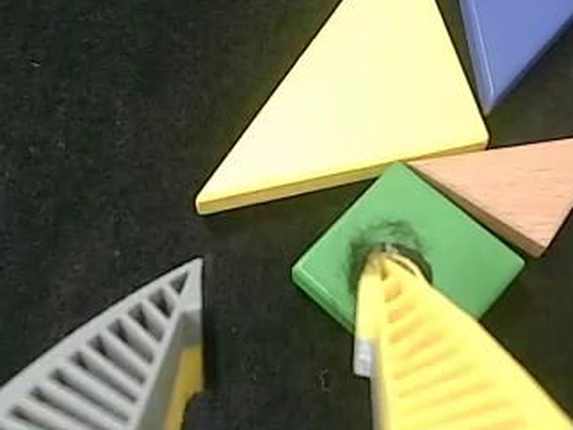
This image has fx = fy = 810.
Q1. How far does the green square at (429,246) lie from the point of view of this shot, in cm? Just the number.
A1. 17.1

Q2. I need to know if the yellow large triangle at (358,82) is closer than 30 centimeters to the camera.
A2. Yes

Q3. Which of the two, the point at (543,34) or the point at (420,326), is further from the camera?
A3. point at (543,34)

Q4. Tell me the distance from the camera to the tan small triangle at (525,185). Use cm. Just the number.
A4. 18.0

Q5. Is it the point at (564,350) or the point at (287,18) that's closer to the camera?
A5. point at (564,350)

